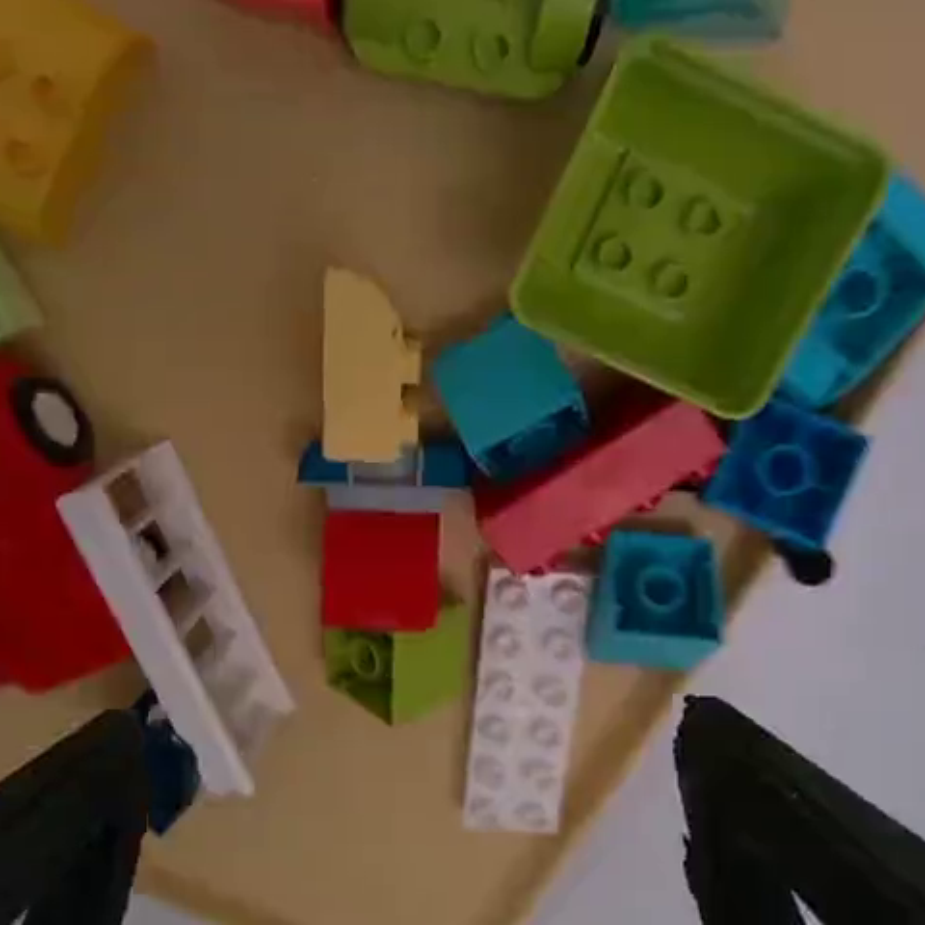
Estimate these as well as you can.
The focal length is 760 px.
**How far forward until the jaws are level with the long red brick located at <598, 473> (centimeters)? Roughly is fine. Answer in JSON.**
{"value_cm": 11}

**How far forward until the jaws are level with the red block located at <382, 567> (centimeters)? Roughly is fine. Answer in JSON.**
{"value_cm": 11}

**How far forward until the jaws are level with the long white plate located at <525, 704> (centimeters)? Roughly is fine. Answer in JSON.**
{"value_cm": 11}

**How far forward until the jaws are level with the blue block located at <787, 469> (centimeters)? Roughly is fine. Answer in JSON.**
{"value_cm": 11}

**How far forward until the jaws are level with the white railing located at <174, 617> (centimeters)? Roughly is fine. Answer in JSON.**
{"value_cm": 10}

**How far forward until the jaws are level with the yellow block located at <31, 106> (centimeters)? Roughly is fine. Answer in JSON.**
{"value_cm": 14}

